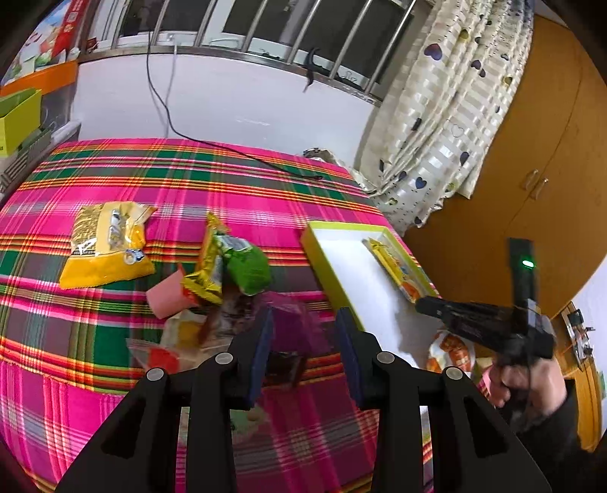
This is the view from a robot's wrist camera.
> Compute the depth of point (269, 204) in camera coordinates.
around 35 centimetres
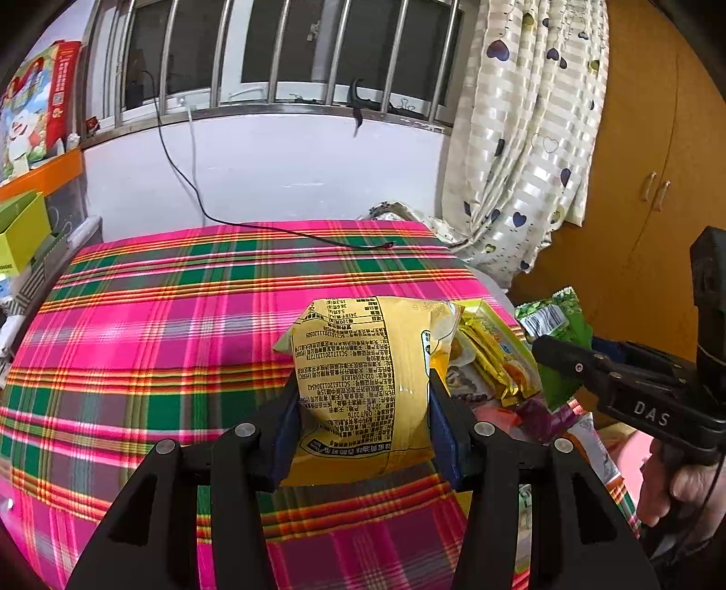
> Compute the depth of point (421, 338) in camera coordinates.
around 11 centimetres
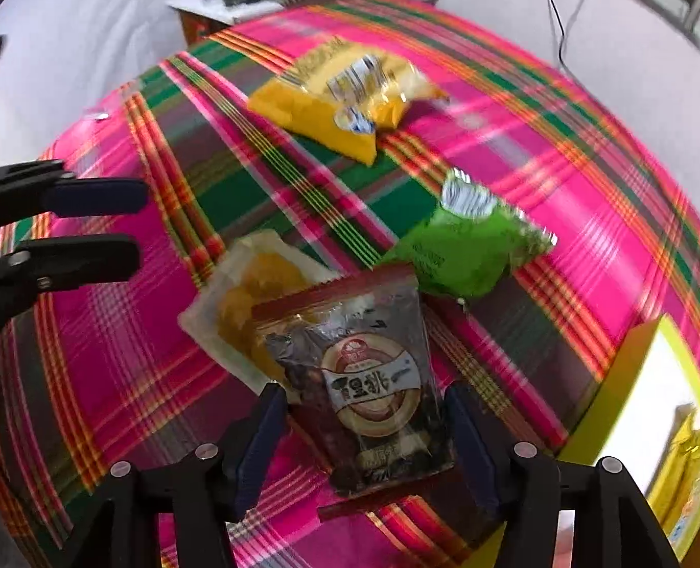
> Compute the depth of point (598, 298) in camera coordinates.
around 15 centimetres
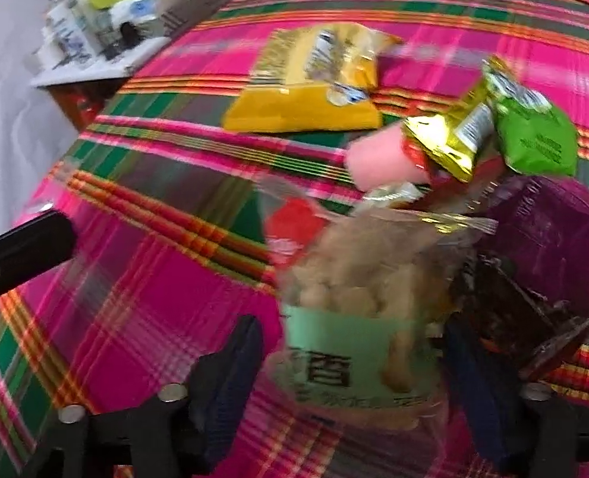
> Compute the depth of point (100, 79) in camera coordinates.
around 55 centimetres
